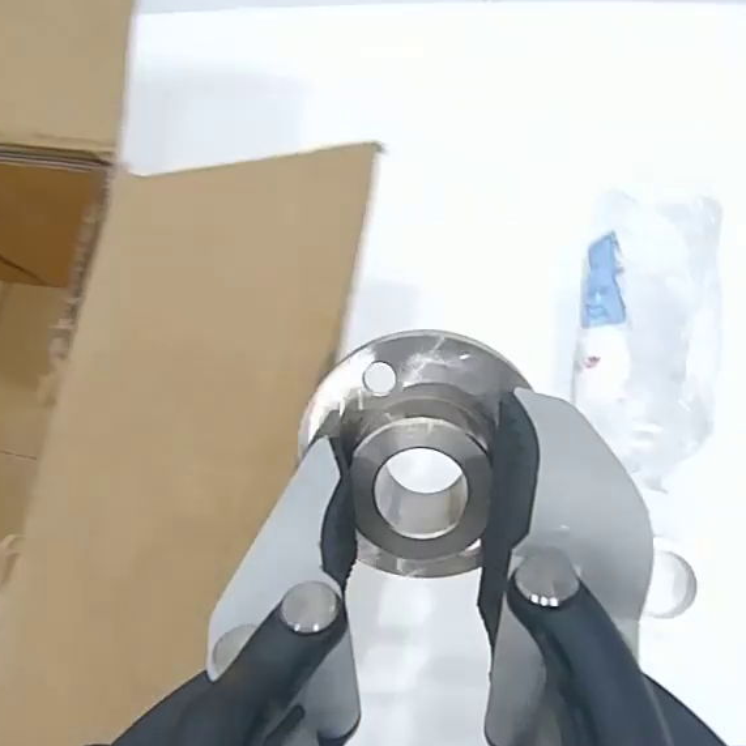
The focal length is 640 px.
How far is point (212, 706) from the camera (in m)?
0.07
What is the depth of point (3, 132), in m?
0.23
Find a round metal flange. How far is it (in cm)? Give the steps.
Pixel: (416, 391)
Endpoints: (370, 564), (435, 330)
Span in pixels = sqrt((435 - 370)^2 + (564 - 330)^2) = 243 px
Real span ≈ 5.1 cm
Depth = focal length * real span / span in pixels = 640 * 5.1 / 243 = 13.4 cm
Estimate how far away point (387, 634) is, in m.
0.35
